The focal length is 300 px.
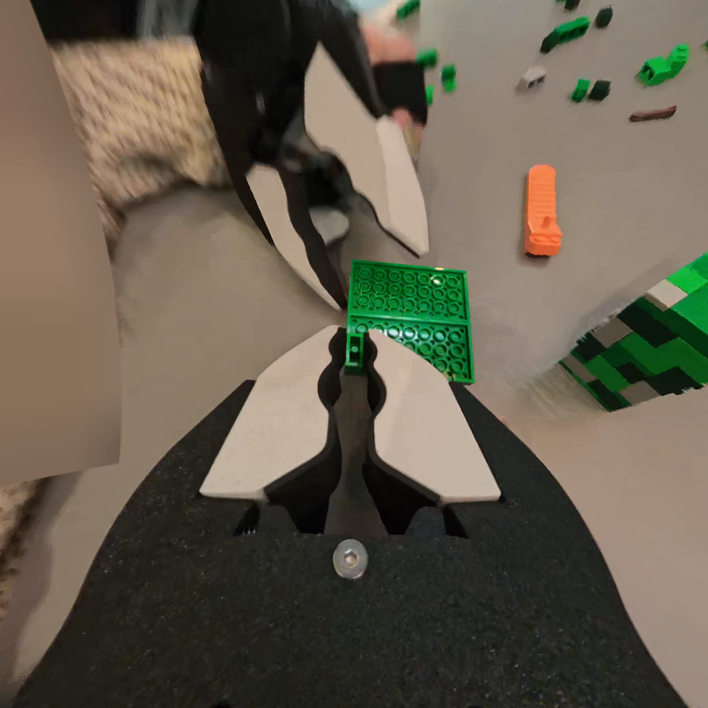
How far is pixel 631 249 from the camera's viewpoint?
0.557 feet

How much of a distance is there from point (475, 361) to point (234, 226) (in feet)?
0.673

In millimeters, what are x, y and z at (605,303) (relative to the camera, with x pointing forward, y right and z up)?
(162, 137, 28)

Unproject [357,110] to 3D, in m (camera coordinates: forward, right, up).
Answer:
(0.122, 0.001, 0.100)

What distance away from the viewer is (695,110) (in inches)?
7.75

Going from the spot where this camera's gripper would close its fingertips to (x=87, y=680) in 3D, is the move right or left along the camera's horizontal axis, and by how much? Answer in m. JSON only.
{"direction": "left", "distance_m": 0.034}

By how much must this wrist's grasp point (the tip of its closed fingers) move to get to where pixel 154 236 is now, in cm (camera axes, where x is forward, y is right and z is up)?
(10.2, -16.5, 8.7)

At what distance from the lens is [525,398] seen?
15.1 centimetres

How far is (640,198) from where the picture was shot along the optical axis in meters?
0.181

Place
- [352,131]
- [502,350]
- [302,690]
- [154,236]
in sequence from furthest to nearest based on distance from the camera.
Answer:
[154,236], [502,350], [352,131], [302,690]

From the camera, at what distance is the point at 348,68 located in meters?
0.118

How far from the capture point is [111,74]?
21.6cm

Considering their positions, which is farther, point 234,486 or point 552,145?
point 552,145

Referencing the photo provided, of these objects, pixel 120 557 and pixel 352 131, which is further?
pixel 352 131

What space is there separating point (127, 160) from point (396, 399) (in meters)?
0.315

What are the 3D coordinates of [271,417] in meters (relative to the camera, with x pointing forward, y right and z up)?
(0.081, -0.022, -0.017)

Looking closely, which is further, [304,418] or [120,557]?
[304,418]

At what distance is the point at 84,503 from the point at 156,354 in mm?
94

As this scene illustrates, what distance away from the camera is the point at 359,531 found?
142 millimetres

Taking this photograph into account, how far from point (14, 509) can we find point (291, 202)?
0.220 m

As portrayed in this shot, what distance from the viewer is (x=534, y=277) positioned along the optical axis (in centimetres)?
17.4

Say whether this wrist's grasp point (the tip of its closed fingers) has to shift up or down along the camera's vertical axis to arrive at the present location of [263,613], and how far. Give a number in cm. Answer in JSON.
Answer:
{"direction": "down", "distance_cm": 4.8}

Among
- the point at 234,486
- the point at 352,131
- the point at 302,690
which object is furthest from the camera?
the point at 352,131

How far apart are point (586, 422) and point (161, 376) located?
0.802ft

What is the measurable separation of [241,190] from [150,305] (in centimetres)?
11.0

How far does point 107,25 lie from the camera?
111mm

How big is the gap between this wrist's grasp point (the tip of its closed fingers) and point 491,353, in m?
0.078
